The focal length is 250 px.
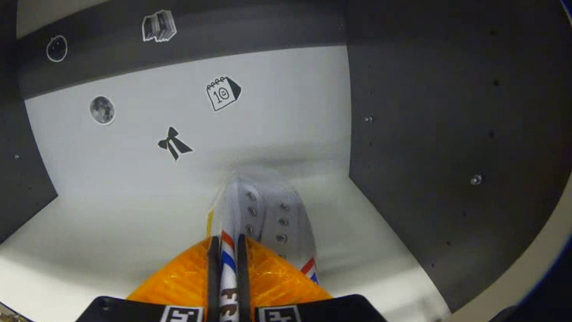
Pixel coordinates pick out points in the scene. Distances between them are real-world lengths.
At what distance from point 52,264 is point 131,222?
0.424 ft

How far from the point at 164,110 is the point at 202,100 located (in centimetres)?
5.0

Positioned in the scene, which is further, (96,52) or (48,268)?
(96,52)

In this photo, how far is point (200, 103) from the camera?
0.879ft

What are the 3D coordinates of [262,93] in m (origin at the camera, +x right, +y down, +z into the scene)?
(-0.026, -0.089, 0.278)

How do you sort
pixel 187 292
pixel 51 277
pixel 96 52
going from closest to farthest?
pixel 187 292, pixel 51 277, pixel 96 52

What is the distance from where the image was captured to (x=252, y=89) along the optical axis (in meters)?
0.27

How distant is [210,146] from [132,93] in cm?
12.5

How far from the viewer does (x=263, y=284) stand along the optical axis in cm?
9.6

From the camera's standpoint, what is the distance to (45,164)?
0.26 m

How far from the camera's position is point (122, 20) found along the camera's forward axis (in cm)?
19.8

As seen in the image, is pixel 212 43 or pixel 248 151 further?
pixel 248 151

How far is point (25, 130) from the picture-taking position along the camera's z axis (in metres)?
0.21

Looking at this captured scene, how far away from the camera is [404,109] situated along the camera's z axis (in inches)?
7.75

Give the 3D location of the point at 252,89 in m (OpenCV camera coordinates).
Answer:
(-0.037, -0.093, 0.273)

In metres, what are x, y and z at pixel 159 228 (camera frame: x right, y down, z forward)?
(-0.147, 0.097, 0.260)

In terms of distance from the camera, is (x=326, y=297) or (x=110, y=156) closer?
(x=326, y=297)

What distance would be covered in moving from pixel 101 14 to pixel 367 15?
313 mm

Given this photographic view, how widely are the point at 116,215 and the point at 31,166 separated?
0.18m

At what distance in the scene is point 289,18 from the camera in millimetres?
241

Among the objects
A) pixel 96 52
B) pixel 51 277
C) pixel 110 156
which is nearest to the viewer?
pixel 51 277

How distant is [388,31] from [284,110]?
162 mm

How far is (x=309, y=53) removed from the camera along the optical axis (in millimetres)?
265
